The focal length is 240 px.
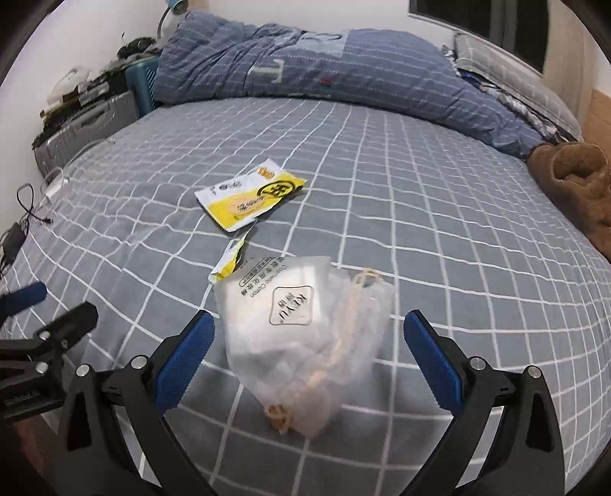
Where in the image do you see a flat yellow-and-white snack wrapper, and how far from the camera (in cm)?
[248,198], 23.9 cm

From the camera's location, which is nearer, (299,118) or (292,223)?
(292,223)

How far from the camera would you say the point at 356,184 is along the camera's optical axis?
0.29m

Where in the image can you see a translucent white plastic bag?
(302, 328)

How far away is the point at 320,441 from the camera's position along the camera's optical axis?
10.6 centimetres

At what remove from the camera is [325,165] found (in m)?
0.33

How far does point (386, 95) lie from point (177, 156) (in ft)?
1.97

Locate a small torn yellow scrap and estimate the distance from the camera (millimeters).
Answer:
(229, 260), 178 millimeters

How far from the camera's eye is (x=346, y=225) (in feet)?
0.77

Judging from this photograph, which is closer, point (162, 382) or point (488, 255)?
point (162, 382)

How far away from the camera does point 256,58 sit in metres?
0.59

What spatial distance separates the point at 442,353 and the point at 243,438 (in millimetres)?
122

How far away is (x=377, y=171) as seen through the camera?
1.079 feet

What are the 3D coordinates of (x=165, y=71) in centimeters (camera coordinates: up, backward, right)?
(63.0, -53.2, -51.6)

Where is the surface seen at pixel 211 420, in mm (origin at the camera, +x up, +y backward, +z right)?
(-108, -109, -62)

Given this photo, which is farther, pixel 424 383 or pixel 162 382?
pixel 424 383

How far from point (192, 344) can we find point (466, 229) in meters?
0.30

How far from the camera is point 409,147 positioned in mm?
427

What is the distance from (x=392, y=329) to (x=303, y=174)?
0.23 meters

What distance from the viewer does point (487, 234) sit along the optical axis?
0.24m
